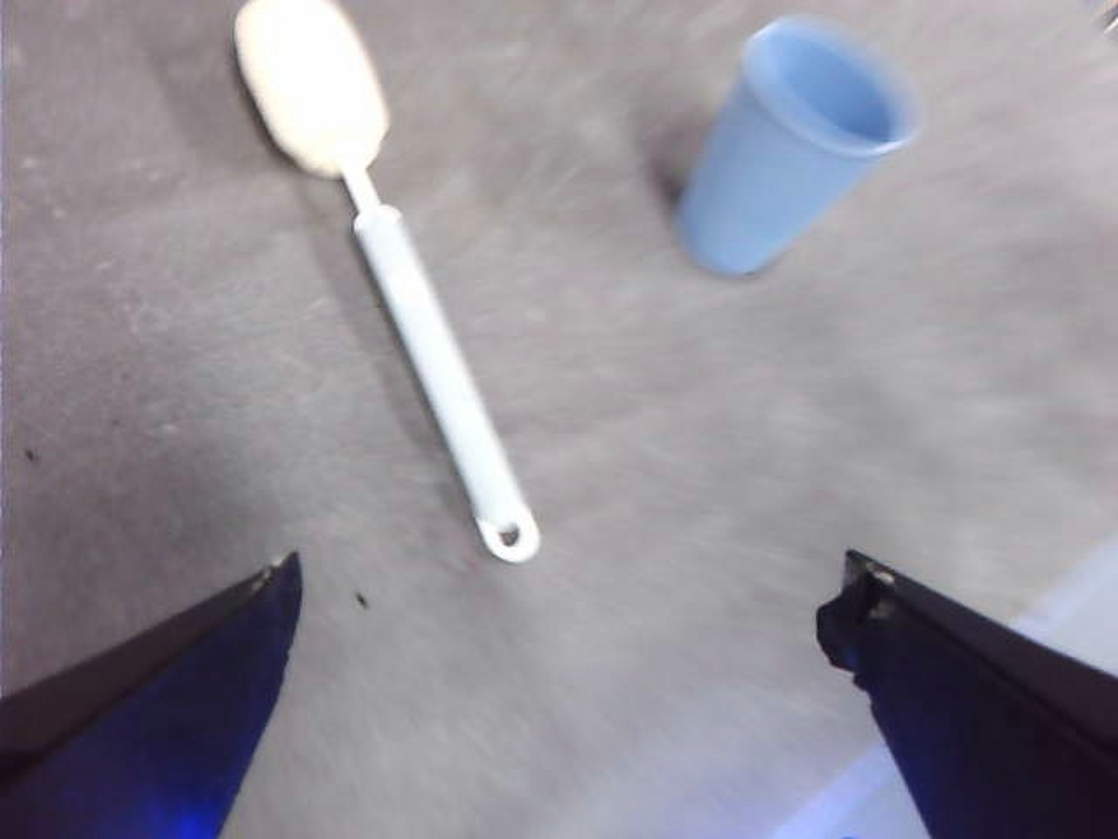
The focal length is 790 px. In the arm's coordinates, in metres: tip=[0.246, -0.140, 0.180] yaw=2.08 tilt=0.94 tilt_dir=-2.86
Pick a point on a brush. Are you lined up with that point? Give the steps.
Brush: at (428, 350)
Where the gripper would land if lowered straight down: (426, 749)
Error right in the picture ≈ -0.016 m
Error up in the picture ≈ 0.152 m
Picture right, in the arm's axes = (cos(yaw), sin(yaw)) = (cos(2.08), sin(2.08)) = (-0.487, 0.873)
Picture up, in the arm's axes = (-sin(yaw), cos(yaw)) = (-0.873, -0.487)
Move = error right × picture right + error up × picture up = -0.016 × (-0.487, 0.873) + 0.152 × (-0.873, -0.487) = (-0.125, -0.088) m
Goal = tip + move = (0.246, -0.140) + (-0.125, -0.088) = (0.121, -0.228) m
Length of the move = √((-0.125)² + (-0.088)²) = 0.153 m
Lined up (within 0.02 m)? 0.153 ≥ 0.02, so no
